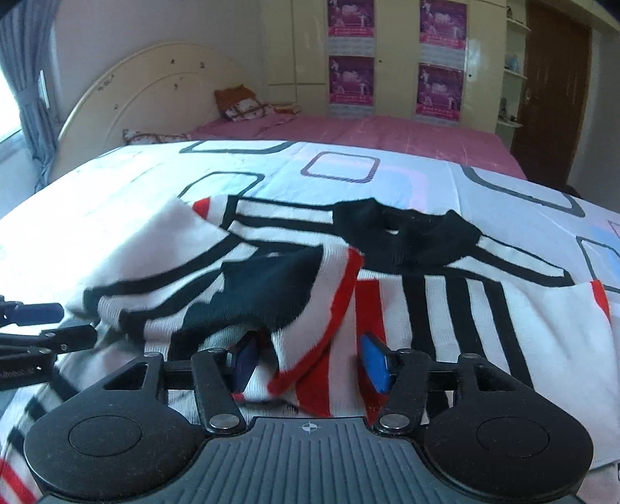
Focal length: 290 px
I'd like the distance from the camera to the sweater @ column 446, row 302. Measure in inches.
7.6 in
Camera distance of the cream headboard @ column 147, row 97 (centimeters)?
107.0 cm
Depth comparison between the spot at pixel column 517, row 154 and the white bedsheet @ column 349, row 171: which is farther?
the spot at pixel column 517, row 154
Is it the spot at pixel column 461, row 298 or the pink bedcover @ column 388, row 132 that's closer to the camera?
the spot at pixel column 461, row 298
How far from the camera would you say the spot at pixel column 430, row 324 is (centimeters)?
17.9 cm
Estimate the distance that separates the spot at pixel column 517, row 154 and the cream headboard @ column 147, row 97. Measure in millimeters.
3027 mm
